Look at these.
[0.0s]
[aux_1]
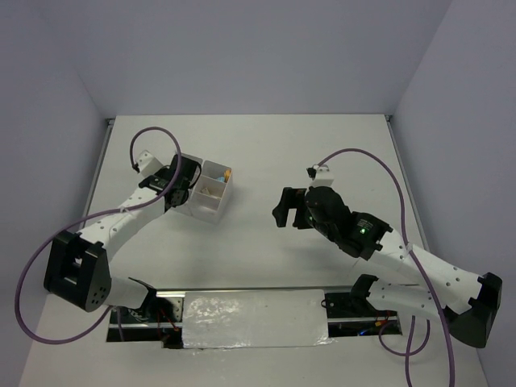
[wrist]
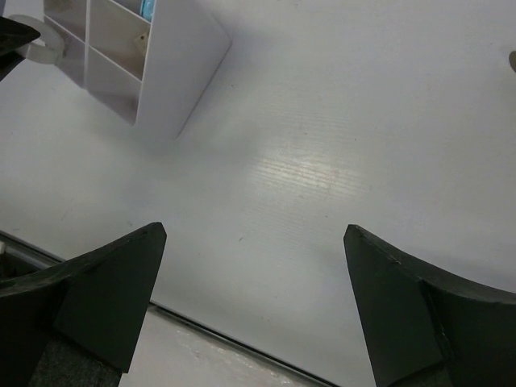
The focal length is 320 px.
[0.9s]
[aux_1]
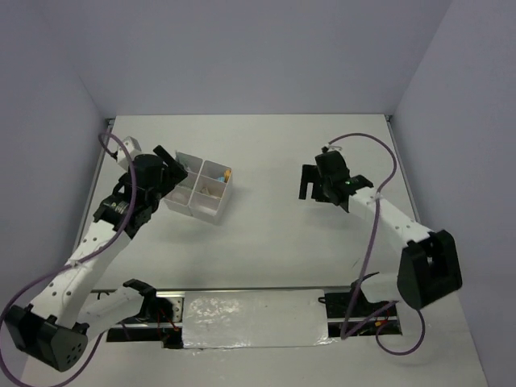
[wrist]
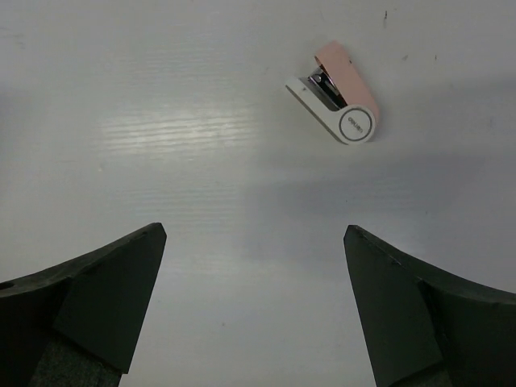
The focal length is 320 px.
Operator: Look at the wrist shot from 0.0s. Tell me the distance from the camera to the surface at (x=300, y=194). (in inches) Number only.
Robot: 13
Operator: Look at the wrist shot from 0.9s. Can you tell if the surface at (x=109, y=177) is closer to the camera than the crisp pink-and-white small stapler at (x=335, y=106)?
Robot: No.
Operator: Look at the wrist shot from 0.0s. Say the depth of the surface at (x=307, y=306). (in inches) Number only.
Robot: 13
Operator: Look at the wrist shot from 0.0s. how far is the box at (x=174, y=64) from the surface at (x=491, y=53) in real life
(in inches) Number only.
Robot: 12
